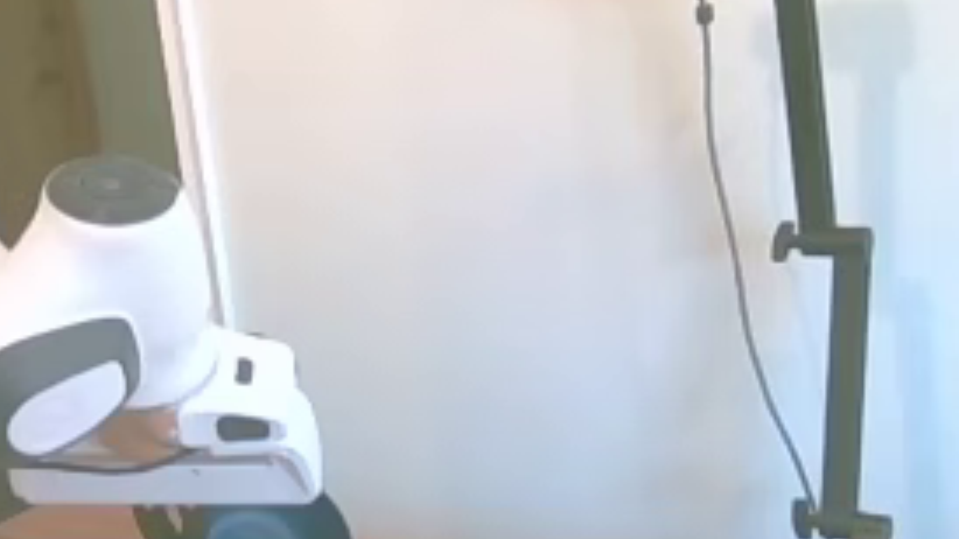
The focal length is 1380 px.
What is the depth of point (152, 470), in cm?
86.0
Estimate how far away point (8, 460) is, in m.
0.714
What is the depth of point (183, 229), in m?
0.729
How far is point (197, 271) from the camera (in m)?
0.751
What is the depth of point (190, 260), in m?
0.740
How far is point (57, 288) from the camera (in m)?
0.700
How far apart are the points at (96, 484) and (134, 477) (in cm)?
2.6
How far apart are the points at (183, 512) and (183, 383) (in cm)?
14.8
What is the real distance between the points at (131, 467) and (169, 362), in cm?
11.7
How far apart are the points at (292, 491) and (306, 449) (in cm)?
4.5
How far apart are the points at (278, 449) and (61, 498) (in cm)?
15.5
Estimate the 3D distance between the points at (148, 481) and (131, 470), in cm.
1.4
